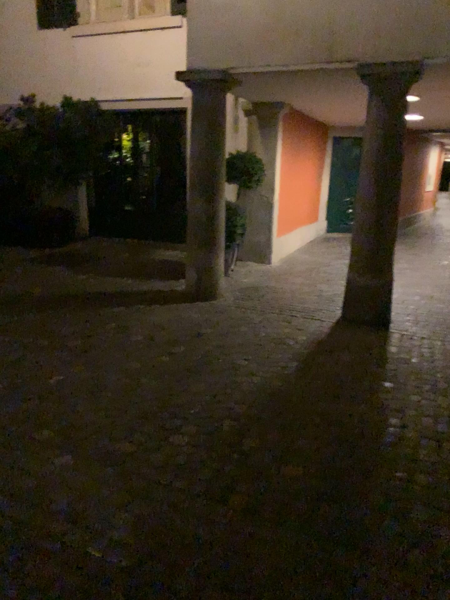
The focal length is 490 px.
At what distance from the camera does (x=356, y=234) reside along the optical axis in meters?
4.53

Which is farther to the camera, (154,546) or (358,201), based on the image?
(358,201)

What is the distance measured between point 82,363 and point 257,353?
4.25ft

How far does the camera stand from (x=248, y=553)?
187 centimetres

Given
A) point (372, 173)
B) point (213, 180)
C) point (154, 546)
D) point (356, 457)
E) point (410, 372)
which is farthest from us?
point (213, 180)

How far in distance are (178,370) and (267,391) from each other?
650 millimetres

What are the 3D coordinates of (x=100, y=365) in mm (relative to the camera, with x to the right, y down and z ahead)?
(-856, 502, 3432)

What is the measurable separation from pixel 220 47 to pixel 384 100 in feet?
5.20

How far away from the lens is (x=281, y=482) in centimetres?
226

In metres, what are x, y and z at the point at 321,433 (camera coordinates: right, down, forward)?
(0.53, 0.77, 2.71)

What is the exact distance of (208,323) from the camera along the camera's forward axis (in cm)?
440

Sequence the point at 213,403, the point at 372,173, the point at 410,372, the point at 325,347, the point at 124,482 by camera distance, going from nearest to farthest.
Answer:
1. the point at 124,482
2. the point at 213,403
3. the point at 410,372
4. the point at 325,347
5. the point at 372,173

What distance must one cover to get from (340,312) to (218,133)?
7.02 feet

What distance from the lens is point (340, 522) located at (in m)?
2.06

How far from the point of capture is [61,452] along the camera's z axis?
8.00ft

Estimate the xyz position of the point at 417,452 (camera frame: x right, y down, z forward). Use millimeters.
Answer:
(1001, 824, 2562)

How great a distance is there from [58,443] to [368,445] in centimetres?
161

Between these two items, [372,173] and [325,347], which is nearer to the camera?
[325,347]

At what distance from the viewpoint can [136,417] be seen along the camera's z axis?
2801 millimetres

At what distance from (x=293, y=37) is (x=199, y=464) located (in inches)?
139

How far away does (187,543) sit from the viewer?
189 centimetres

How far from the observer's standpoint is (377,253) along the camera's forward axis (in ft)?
14.5

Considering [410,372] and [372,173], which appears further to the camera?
[372,173]
